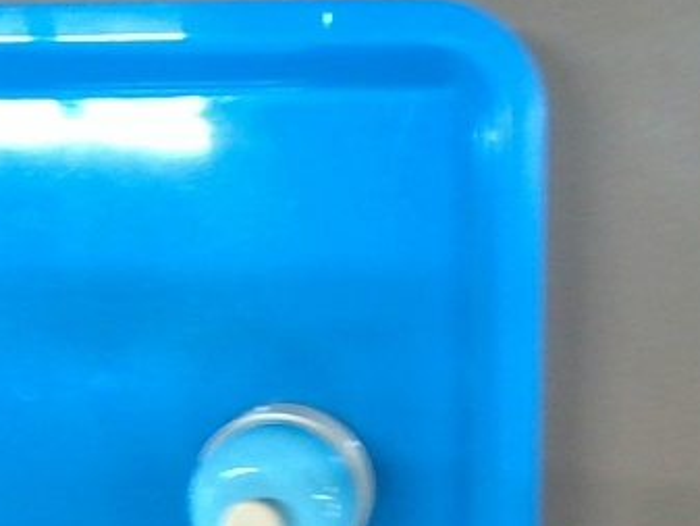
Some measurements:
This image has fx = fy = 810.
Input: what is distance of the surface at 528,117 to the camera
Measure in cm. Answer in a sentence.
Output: From where the picture was taken, the surface at 528,117 is about 24.9cm away.
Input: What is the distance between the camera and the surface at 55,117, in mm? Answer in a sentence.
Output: From the viewpoint of this photo, the surface at 55,117 is 313mm away.
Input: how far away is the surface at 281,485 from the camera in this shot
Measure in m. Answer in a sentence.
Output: The surface at 281,485 lies at roughly 0.269m from the camera.
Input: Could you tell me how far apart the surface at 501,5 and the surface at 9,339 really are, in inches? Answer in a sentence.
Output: The Euclidean distance from the surface at 501,5 to the surface at 9,339 measures 8.7in.
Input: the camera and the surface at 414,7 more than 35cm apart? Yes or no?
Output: No.
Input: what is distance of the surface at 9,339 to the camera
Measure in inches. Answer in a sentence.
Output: The z-distance from the camera to the surface at 9,339 is 12.8in.
